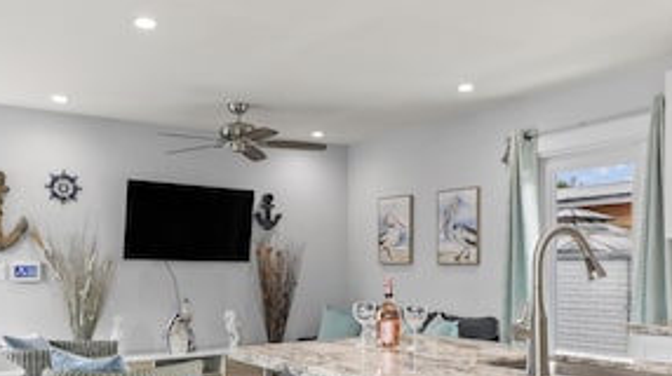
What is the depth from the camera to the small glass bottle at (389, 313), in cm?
259.3
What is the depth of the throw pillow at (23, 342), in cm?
475.6
